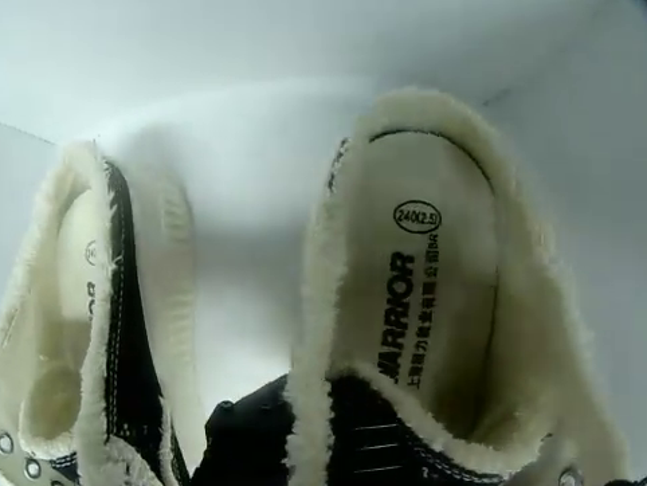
- Please report the distance between the lens and the shoe at [435, 305]. Give it in centimeters. Format: JSON
- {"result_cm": 11.1}
- Work out how far the point at [226, 218] is from the camera's viewpoint. Give it in centimeters. Format: JSON
- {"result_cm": 12.3}
- What's the straight distance from the shoe at [435, 305] over to the point at [223, 51]? Give it in centimeters. Format: JSON
- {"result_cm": 14.4}
- What's the length of the vector from the point at [226, 218] to the point at [377, 87]? Give it in centimeters. Format: JSON
- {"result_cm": 9.9}
